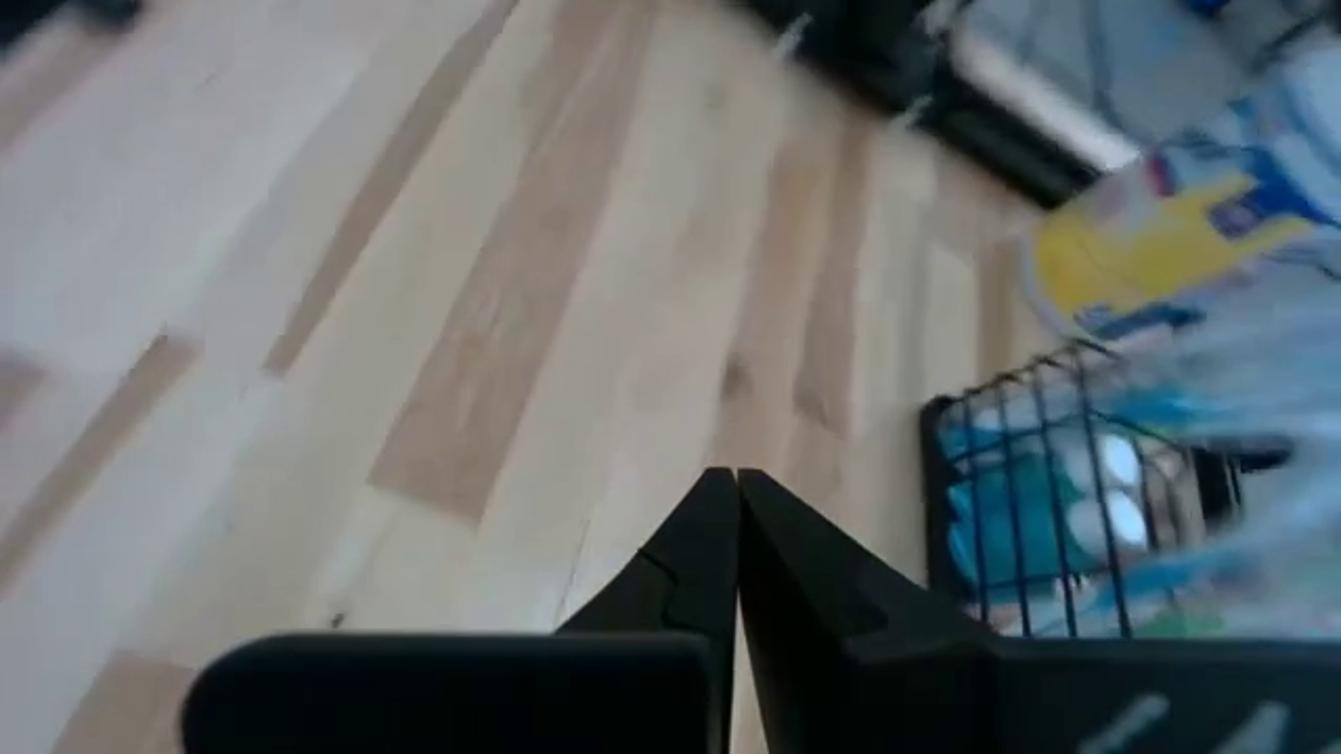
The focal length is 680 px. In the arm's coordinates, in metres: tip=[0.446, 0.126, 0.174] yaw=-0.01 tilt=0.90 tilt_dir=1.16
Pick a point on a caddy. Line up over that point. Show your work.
Caddy: pixel (1048, 503)
Going straight down, the gripper lands at: (486, 613)
Offset right in the picture ≈ 0.235 m
Offset up in the picture ≈ 0.052 m
Picture right, in the arm's axes = (cos(yaw), sin(yaw)) = (cos(-0.01), sin(-0.01)) = (1.000, -0.010)
Picture up, in the arm's axes = (-sin(yaw), cos(yaw)) = (0.010, 1.000)
Move = offset right × picture right + offset up × picture up = 0.235 × (1.000, -0.010) + 0.052 × (0.010, 1.000) = (0.236, 0.050) m
Target = tip + move = (0.446, 0.126) + (0.236, 0.050) = (0.682, 0.176) m
Distance to move = √(0.236² + 0.050²) = 0.241 m
Lined up before moving (within 0.02 m)? 0.241 ≥ 0.02, so no
